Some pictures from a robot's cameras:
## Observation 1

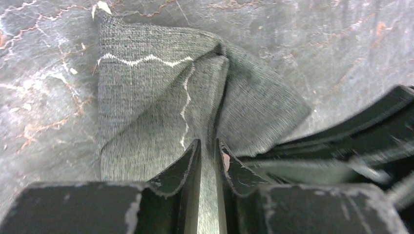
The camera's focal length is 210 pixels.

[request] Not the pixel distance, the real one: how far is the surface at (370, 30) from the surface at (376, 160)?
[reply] 25.2 cm
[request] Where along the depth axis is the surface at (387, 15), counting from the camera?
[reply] 27.9 cm
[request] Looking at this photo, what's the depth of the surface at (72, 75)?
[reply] 12.4 cm
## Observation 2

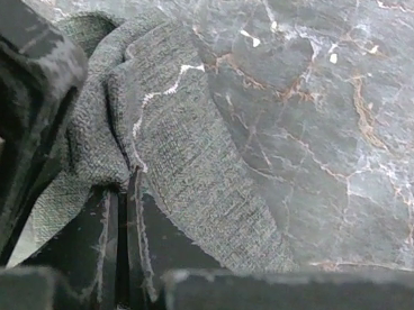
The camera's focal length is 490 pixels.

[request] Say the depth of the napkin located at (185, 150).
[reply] 17.3 cm
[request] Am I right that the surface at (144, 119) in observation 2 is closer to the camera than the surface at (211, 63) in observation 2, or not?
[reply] yes
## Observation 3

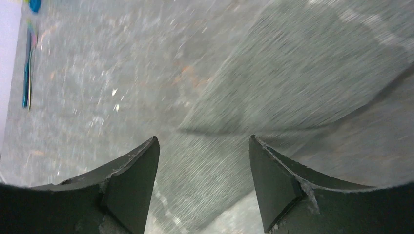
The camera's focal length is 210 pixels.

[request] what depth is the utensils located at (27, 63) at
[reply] 52.1 cm
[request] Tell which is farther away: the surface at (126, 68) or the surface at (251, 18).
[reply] the surface at (126, 68)
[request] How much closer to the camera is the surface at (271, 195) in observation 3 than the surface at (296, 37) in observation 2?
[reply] 10.5 cm
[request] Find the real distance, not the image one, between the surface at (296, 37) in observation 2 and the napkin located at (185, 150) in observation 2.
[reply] 7.2 cm
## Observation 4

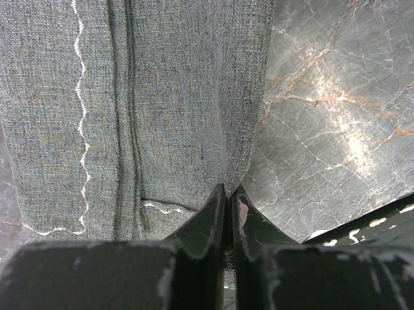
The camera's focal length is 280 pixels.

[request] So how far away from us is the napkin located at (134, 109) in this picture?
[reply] 17.1 cm
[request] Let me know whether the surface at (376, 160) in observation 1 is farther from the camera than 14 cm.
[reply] no
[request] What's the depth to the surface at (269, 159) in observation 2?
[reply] 20.1 cm
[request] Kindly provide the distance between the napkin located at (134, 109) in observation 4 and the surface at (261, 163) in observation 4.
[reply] 8.3 cm
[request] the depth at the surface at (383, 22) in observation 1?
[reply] 27.8 cm
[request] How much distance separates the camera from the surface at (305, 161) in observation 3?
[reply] 16.1 cm
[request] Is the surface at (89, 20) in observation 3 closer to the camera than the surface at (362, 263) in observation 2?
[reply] no
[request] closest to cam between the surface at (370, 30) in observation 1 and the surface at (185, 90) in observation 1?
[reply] the surface at (185, 90) in observation 1
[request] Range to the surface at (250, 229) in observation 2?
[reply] 18.6 cm
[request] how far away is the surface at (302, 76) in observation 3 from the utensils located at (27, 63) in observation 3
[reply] 64.0 cm
